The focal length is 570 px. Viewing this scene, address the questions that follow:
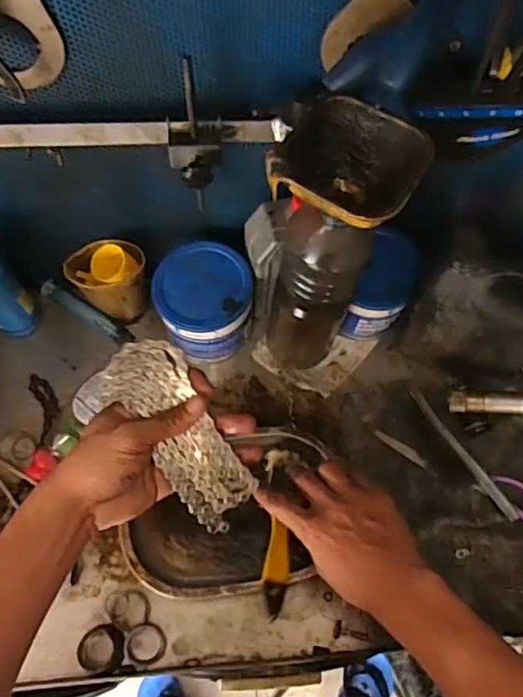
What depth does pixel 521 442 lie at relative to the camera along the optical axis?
62.3 centimetres

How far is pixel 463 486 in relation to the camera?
1.947 ft

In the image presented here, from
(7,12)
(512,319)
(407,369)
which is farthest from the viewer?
(407,369)

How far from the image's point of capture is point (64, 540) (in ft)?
1.363

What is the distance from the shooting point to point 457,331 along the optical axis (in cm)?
57.1

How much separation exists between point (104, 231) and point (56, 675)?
430mm

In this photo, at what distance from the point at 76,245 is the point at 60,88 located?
20.2 centimetres

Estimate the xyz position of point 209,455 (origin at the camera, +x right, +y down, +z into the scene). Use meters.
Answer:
(-0.043, 0.087, 0.470)

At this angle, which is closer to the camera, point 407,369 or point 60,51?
point 60,51

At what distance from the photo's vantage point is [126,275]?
1.988ft

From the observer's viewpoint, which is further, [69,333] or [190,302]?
[69,333]

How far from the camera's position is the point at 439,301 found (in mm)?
556

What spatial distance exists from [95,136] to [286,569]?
1.344ft

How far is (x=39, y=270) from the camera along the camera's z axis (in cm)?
66.6

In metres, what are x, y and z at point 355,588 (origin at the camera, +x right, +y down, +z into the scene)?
(0.076, 0.195, 0.463)

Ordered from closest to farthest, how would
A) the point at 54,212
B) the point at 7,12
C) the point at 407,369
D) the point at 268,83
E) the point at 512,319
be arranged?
the point at 7,12, the point at 268,83, the point at 512,319, the point at 54,212, the point at 407,369

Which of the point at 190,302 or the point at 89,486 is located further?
the point at 190,302

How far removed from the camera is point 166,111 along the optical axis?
49.1 centimetres

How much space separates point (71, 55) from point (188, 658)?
0.523 metres

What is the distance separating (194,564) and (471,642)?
269 millimetres

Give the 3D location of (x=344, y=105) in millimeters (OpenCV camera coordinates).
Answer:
(60, -176, 409)

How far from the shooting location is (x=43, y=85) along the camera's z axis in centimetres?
45.1

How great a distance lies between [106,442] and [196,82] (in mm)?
294
